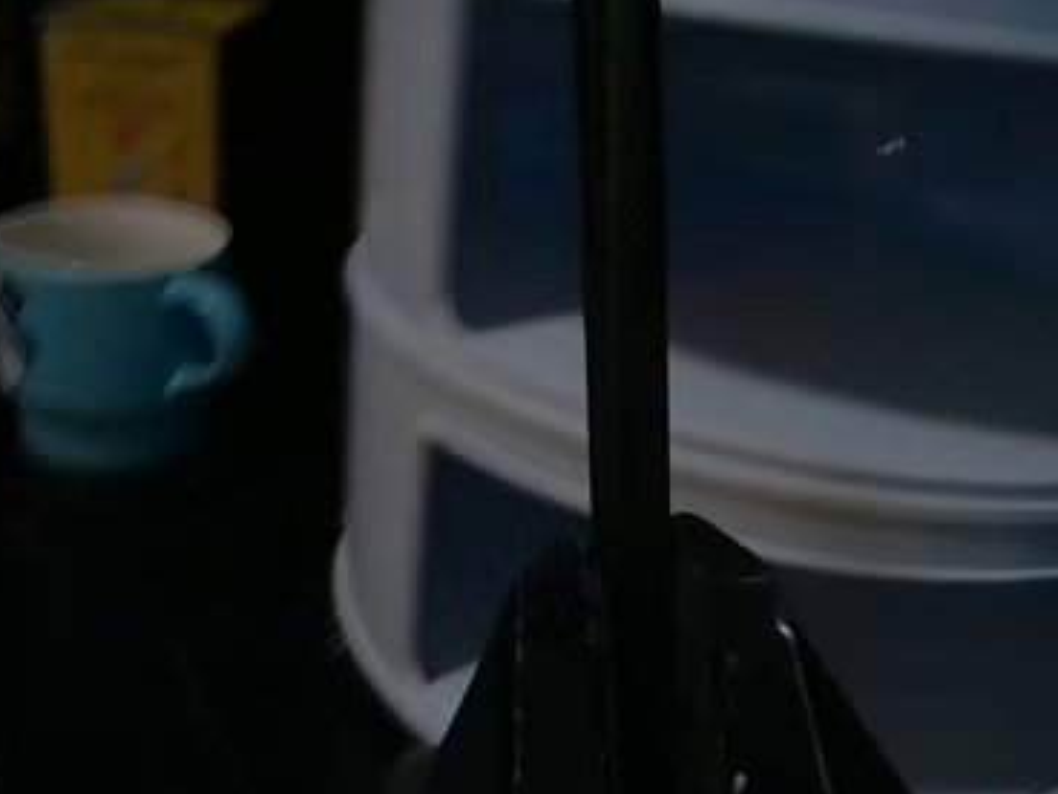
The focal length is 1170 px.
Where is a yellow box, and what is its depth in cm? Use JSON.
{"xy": [142, 96], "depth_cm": 47.0}
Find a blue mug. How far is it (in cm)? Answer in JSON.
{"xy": [110, 329], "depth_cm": 40.2}
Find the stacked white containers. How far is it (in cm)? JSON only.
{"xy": [826, 441], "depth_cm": 25.6}
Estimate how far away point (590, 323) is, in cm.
9.1
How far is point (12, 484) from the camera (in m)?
0.424
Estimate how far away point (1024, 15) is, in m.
0.205
